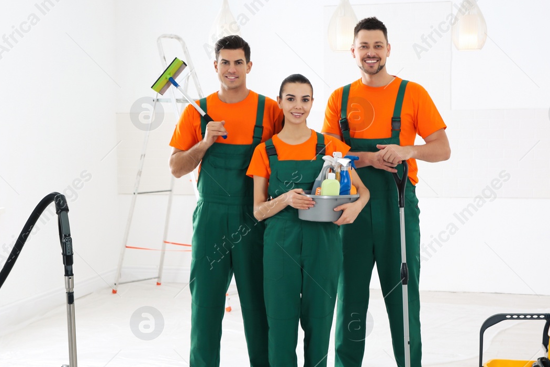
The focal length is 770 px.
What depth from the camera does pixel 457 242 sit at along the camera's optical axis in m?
6.05

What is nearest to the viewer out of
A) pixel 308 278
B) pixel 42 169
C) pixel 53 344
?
pixel 308 278

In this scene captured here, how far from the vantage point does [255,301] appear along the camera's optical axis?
3.30 metres

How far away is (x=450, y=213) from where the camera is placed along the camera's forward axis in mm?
6063

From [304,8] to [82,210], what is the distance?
93.4 inches

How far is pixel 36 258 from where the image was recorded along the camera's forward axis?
211 inches

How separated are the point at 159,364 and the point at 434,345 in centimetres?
163

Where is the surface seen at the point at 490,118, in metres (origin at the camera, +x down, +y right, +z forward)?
(-0.49, 1.64, 5.94)

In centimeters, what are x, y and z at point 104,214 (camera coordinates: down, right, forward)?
(26, -141, 632)

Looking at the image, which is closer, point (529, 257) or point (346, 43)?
point (346, 43)

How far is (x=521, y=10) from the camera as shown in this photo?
585cm

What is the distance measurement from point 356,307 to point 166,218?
314 centimetres

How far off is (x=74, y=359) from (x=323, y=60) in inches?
151

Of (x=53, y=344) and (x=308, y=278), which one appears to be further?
(x=53, y=344)

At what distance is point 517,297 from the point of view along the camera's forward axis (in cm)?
586

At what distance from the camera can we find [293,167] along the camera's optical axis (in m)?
3.08

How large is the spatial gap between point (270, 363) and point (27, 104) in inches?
119

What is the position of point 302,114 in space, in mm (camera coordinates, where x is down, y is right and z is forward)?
(-272, 110, 3065)

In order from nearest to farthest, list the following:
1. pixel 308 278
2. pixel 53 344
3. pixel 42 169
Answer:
pixel 308 278
pixel 53 344
pixel 42 169

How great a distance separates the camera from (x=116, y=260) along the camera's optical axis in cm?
650

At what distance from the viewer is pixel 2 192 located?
16.5ft

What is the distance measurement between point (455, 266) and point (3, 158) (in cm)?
348

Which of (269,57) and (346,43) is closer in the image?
(346,43)
